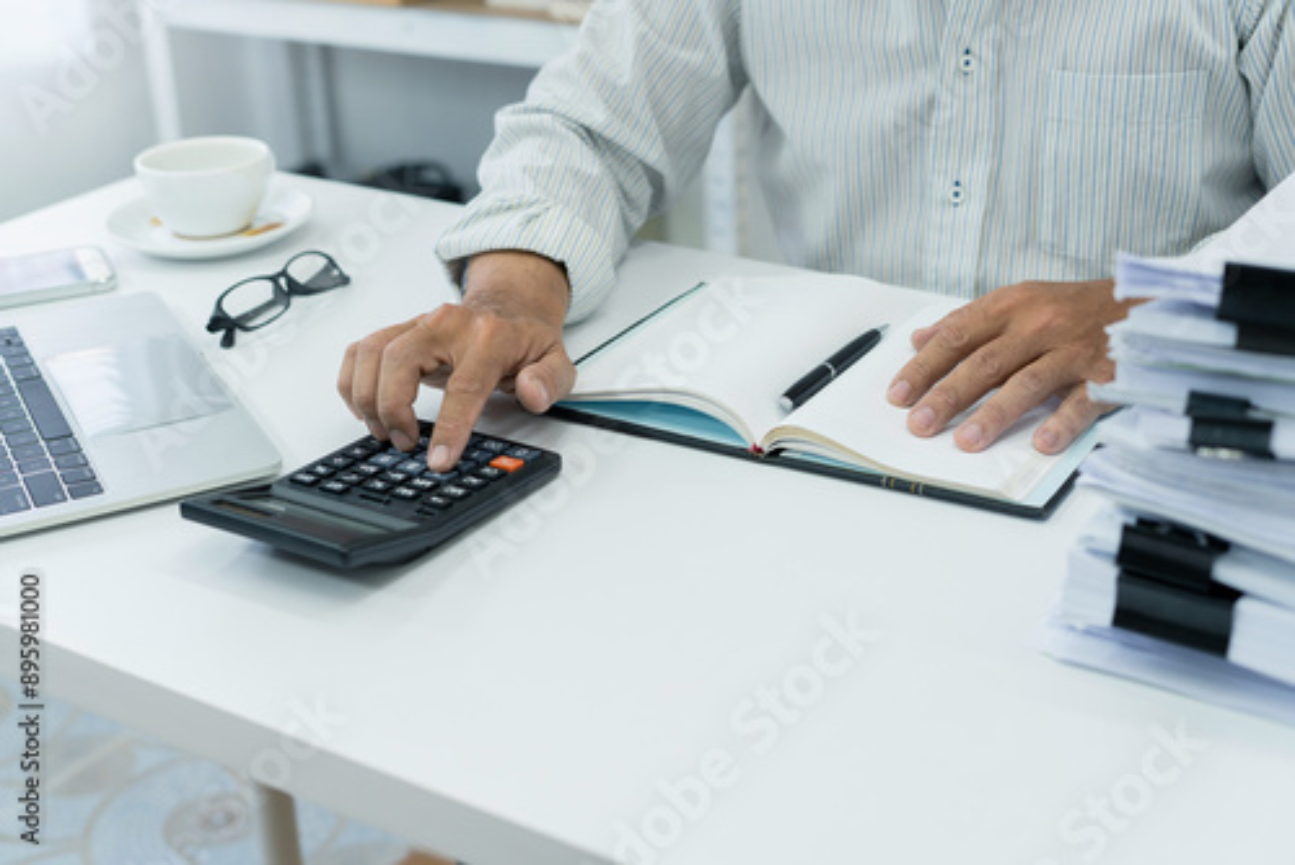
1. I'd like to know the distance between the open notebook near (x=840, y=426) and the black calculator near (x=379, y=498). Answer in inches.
Straight-line distance, the open notebook near (x=840, y=426) to the black calculator near (x=379, y=498): 9.7 in.
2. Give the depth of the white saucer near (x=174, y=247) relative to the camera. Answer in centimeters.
The white saucer near (x=174, y=247) sits 140.7 cm from the camera.
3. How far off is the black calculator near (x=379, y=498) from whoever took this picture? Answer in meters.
Relative to the camera, the black calculator near (x=379, y=498) sits at a depth of 1.067 m.
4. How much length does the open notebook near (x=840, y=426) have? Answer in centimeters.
The estimate for the length of the open notebook near (x=840, y=426) is 27.4 cm.
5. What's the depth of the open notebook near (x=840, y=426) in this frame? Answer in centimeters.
The open notebook near (x=840, y=426) lies at roughly 112.0 cm from the camera.
